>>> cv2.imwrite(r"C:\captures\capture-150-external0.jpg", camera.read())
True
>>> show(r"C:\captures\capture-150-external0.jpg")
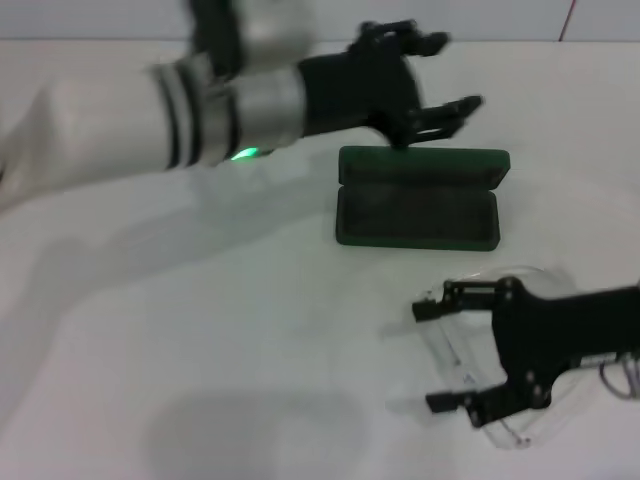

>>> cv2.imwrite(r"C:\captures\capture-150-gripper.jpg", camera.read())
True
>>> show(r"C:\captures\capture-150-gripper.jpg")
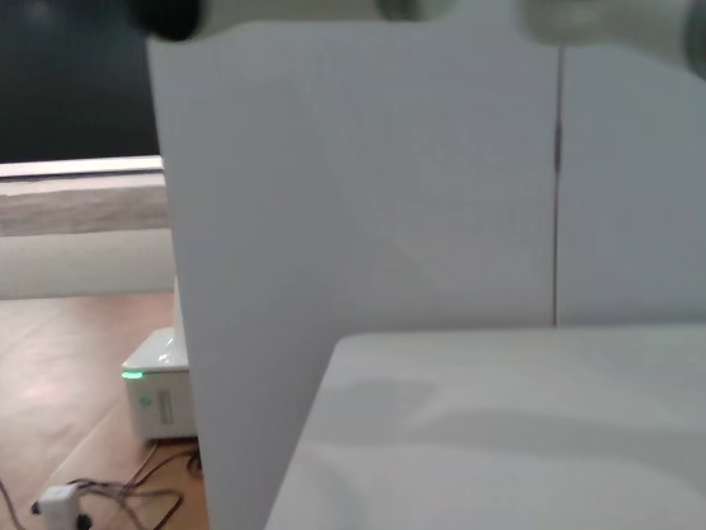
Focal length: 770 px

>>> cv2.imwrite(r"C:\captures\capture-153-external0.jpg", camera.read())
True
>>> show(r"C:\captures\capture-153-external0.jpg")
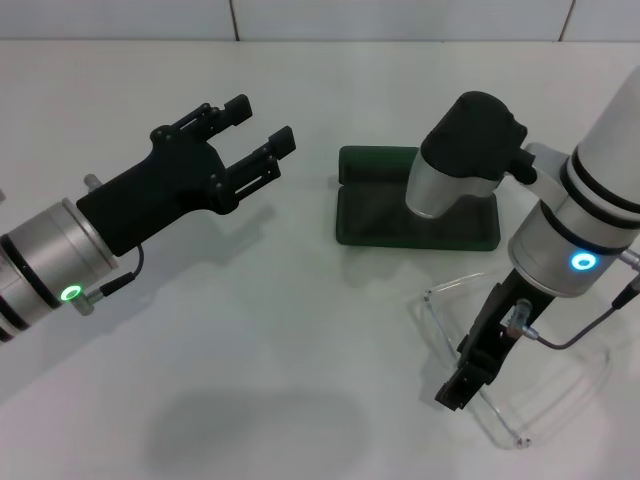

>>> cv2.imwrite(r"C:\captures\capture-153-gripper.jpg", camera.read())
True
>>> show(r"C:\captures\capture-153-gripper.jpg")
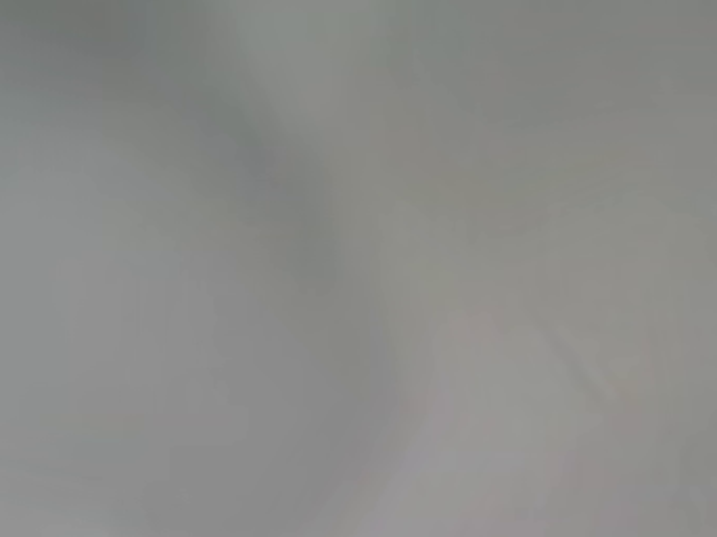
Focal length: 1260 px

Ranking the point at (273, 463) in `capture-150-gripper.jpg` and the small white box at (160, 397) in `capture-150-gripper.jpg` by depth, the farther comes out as the small white box at (160, 397) in `capture-150-gripper.jpg`.
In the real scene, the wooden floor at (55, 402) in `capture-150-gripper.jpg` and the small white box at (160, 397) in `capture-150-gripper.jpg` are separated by 0.63 m, point to point.
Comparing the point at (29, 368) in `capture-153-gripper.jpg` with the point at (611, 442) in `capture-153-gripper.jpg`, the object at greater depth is the point at (29, 368) in `capture-153-gripper.jpg`.
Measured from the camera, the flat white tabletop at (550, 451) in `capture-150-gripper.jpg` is 0.51 m away.
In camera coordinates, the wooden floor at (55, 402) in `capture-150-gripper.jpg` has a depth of 2.73 m.
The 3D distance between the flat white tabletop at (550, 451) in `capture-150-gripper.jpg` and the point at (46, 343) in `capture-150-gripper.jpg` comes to 3.24 m.
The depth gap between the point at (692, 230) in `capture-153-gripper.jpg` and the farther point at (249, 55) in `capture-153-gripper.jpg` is 0.03 m.
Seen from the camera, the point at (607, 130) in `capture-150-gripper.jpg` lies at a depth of 0.73 m.
